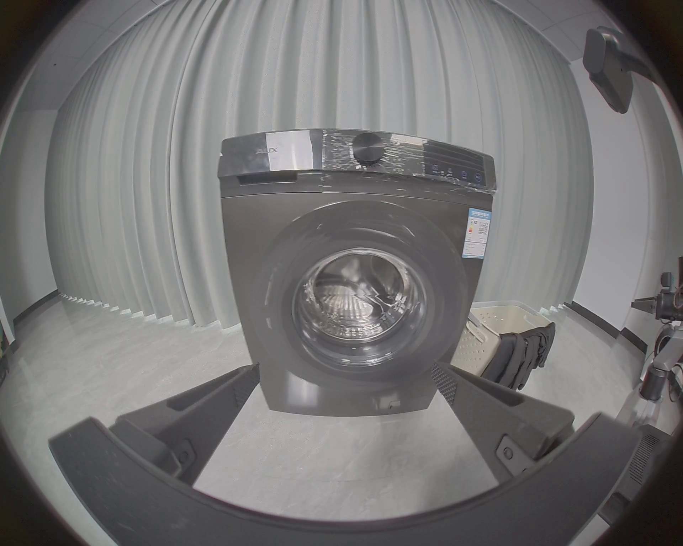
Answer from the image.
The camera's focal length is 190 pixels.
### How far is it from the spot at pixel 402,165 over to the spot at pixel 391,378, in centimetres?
about 49.0 centimetres

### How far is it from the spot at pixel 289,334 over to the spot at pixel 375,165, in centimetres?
about 39.5 centimetres

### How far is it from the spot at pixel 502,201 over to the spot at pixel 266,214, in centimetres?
about 119.0 centimetres

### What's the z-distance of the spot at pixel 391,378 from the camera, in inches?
about 17.1 inches

